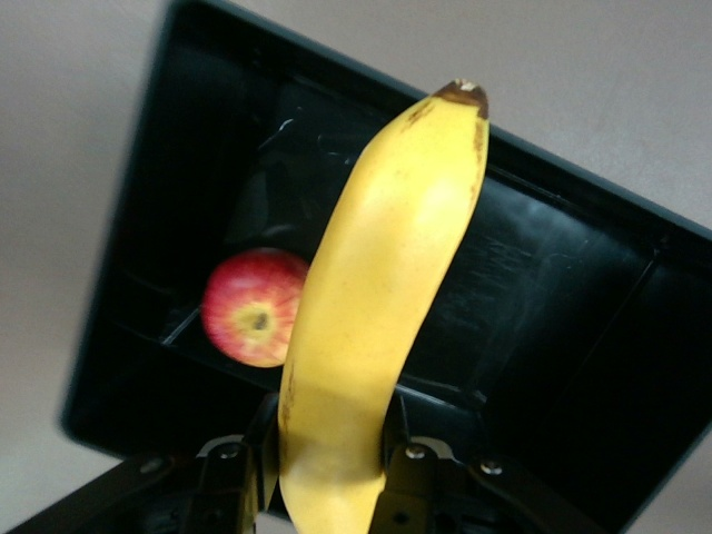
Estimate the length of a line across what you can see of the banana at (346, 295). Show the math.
True size: about 3.6 cm
Edges: (305, 282), (422, 321)
Size in the image = sqrt((422 - 305)^2 + (321 - 282)^2) = 123 px
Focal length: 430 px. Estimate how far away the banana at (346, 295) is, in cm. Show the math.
Distance from the camera = focal length * true size / size in the image = 430 * 3.6 / 123 = 12.6 cm
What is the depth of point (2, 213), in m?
0.31
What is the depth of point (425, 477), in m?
0.11
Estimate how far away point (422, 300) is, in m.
0.12
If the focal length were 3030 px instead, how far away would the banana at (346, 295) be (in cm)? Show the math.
Distance from the camera = focal length * true size / size in the image = 3030 * 3.6 / 123 = 88.7 cm
